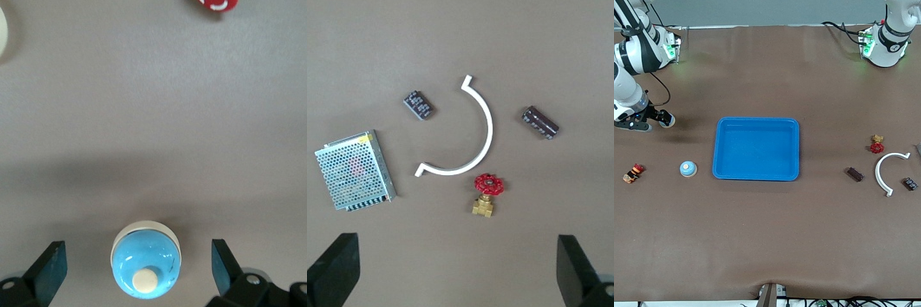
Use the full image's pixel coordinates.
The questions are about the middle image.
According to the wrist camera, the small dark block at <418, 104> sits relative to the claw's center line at 6.2 centimeters up.
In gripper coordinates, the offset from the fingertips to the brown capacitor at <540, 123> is 11.5 centimeters right, 3.0 centimeters up and 41.3 centimeters forward.
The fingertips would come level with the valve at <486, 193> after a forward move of 40.6 centimeters.
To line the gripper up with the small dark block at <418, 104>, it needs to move 9.4 centimeters left.
